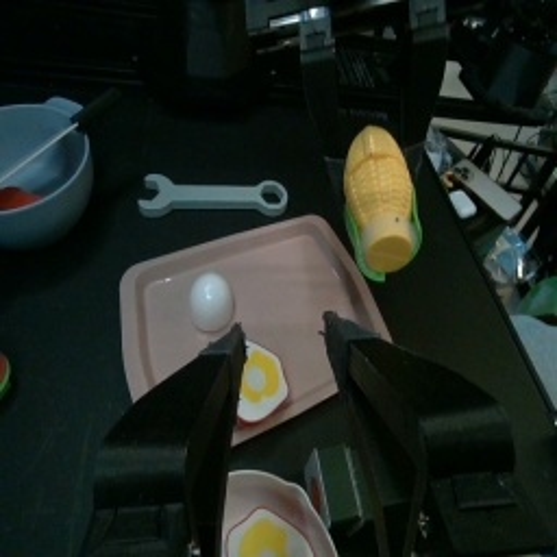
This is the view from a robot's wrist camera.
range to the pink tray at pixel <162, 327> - 0.290 meters.
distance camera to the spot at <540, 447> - 0.282 meters.
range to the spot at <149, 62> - 0.462 meters.
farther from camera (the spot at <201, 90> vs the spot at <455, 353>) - The spot at <201, 90>.
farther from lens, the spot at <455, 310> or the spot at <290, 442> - The spot at <455, 310>.
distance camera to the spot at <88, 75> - 0.460 meters.
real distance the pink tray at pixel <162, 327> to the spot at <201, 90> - 0.261 meters.
